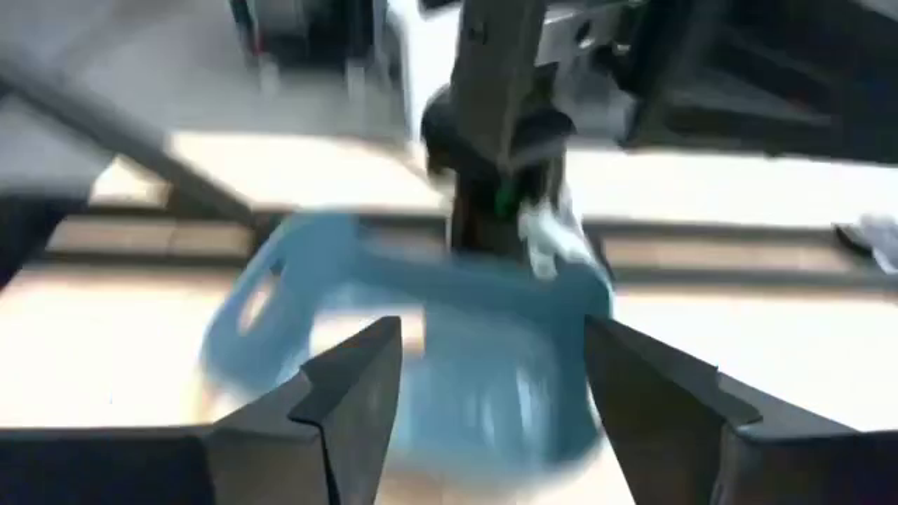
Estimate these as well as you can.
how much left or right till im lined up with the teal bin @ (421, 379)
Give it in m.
Left 0.029 m.
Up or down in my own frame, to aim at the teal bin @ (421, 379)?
Down.
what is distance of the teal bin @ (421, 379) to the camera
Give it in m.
0.289 m.
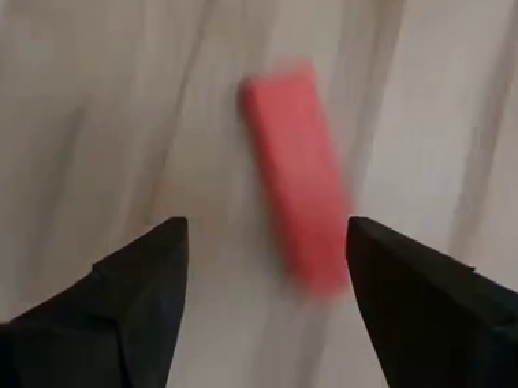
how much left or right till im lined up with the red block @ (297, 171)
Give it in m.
Right 0.012 m.
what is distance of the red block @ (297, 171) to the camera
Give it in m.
0.148 m.
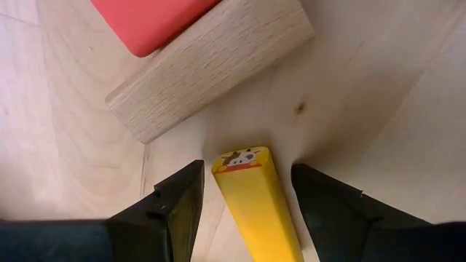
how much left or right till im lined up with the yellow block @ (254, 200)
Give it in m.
Left 0.002 m.
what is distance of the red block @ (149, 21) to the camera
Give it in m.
0.066 m.
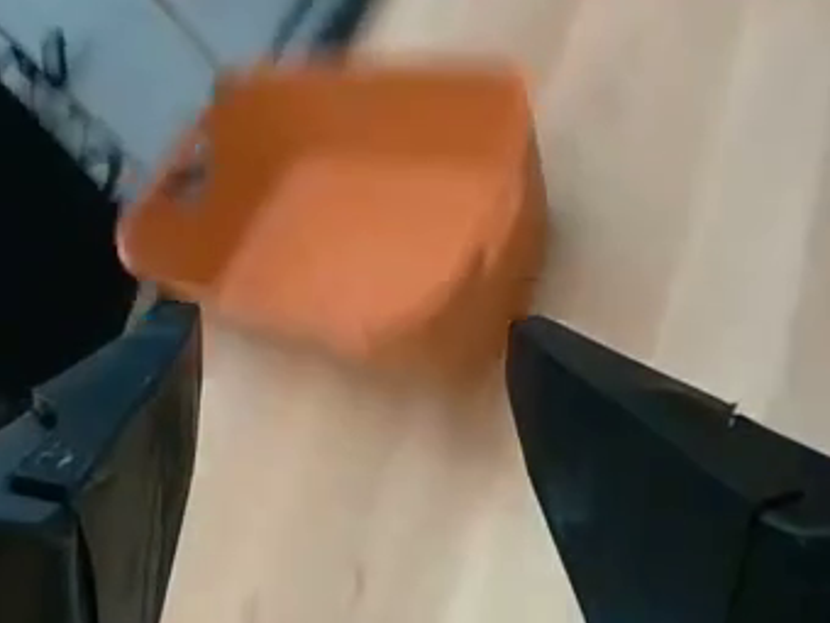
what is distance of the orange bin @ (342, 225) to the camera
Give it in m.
0.453 m.
